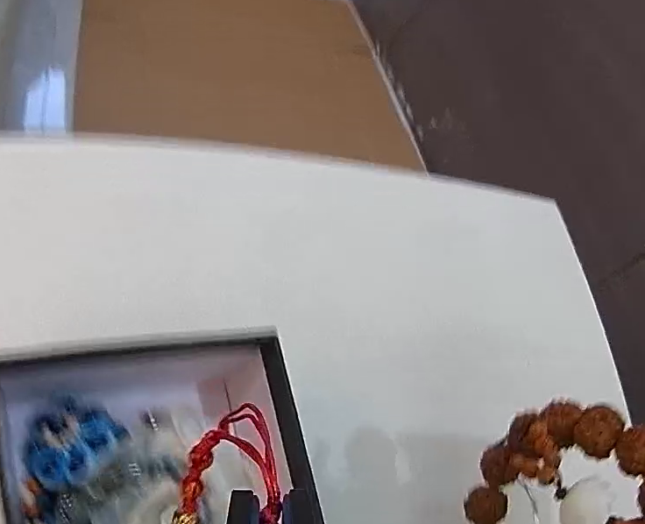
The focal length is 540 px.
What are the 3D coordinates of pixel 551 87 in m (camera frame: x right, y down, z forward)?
(0.390, -0.311, 0.834)

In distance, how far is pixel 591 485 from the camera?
141mm

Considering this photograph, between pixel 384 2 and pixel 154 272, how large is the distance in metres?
1.23

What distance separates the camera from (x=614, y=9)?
2.319 feet

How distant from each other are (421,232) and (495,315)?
0.235 feet

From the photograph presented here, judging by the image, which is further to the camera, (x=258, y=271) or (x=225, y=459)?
(x=258, y=271)

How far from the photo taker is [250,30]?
113.2cm

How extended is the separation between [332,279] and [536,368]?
0.505 feet

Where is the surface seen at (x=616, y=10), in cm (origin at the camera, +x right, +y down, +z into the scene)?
(46.9, -42.1, 70.3)

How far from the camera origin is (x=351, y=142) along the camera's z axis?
3.491 feet

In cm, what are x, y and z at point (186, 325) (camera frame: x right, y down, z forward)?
(-6.3, 2.9, 24.5)

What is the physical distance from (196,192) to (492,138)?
0.80 metres

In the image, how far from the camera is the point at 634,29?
679mm

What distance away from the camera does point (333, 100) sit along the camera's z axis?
1.11 m

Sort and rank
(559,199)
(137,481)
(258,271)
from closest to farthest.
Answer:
(137,481) < (258,271) < (559,199)

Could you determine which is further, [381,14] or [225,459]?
[381,14]

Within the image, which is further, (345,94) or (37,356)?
(345,94)

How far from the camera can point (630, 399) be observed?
684mm

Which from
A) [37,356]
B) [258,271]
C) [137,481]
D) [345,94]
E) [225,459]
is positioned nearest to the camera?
[37,356]

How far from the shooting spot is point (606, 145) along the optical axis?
2.448ft

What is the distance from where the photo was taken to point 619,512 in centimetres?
30.9

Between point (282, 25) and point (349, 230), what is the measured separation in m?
1.03

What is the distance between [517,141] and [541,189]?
105 mm
